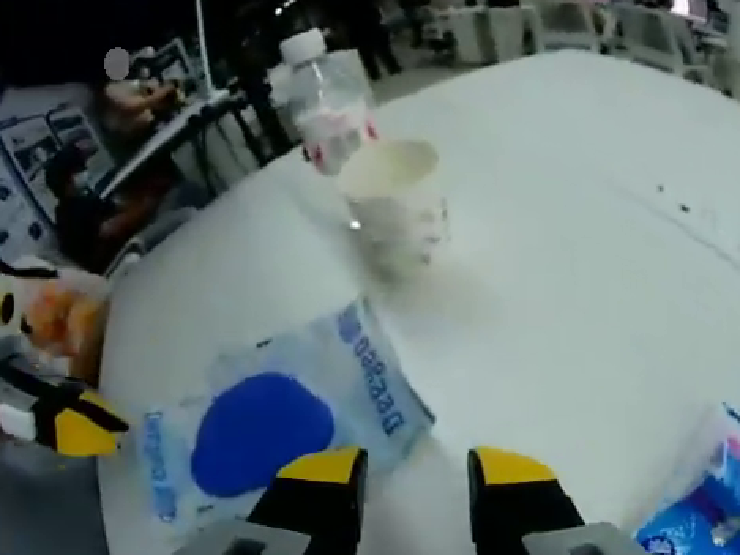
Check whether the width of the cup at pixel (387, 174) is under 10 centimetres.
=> Yes.
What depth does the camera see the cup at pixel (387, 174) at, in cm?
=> 20.2
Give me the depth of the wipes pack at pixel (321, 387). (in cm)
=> 18.8
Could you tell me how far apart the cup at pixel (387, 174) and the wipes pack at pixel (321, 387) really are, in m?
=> 0.137
